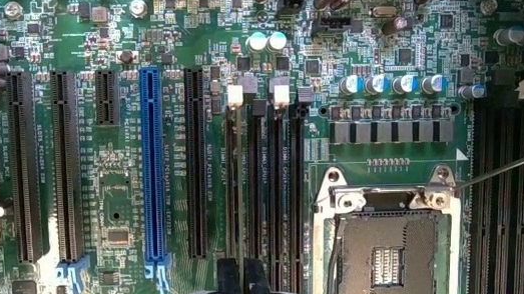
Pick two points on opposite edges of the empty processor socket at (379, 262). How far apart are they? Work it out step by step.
Real size ~ 5.0 cm
Endpoints: (340, 261), (434, 264)
Apparent size = sqrt((434 - 340)**2 + (264 - 261)**2) = 94 px
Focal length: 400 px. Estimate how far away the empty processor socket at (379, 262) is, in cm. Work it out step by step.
Distance = focal length * real size / apparent size = 400 * 5.0 / 94 = 21.3 cm
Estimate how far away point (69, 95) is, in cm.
18.3
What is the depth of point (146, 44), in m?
0.189
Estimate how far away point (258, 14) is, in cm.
18.9
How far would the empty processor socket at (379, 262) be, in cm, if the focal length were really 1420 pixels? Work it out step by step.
Distance = focal length * real size / apparent size = 1420 * 5.0 / 94 = 75.5 cm
